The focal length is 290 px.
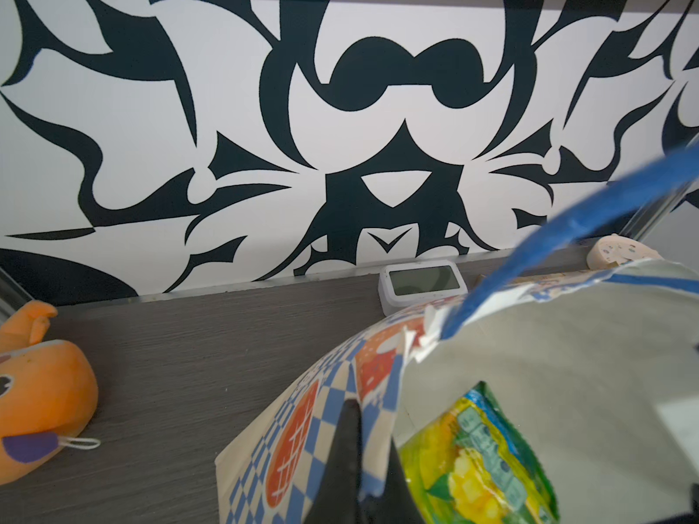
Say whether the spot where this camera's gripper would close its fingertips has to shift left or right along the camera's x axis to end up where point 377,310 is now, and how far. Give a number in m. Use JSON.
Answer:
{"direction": "right", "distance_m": 0.045}

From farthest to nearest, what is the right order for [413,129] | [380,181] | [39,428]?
[380,181], [413,129], [39,428]

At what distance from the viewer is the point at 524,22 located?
0.364m

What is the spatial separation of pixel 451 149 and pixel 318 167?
21.6 cm

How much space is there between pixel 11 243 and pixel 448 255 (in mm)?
719

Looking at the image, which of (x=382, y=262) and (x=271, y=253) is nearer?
(x=271, y=253)

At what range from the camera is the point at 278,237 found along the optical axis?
0.507 m

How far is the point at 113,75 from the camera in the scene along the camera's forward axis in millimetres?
317

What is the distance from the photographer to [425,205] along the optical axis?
529 mm

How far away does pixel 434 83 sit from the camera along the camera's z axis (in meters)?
0.392

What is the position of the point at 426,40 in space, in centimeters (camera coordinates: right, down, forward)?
(9.7, -26.0, 35.5)

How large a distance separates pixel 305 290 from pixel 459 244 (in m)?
0.336

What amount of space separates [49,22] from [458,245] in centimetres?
64.5

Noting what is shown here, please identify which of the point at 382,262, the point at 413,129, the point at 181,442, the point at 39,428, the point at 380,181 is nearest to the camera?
the point at 39,428

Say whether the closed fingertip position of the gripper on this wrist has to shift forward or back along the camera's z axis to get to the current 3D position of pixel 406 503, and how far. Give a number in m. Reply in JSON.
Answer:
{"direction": "back", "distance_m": 0.038}

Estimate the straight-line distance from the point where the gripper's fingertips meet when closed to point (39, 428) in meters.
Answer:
0.378

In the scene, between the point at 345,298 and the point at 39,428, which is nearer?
the point at 39,428

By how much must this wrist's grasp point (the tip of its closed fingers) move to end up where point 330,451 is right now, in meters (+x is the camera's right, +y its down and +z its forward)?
(-0.007, -0.004, -0.025)

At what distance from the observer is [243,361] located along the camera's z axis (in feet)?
1.398

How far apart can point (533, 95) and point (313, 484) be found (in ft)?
1.782

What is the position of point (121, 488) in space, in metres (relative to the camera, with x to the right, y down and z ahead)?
(-0.244, 0.227, 0.328)

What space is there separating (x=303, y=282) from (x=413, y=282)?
193mm

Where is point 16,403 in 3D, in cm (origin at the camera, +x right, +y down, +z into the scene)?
(-31.8, 12.6, 29.3)

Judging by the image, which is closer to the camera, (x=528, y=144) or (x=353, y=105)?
(x=353, y=105)

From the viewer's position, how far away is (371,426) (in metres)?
0.080

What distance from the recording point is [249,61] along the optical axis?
0.333 m

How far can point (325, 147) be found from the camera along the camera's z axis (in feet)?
1.381
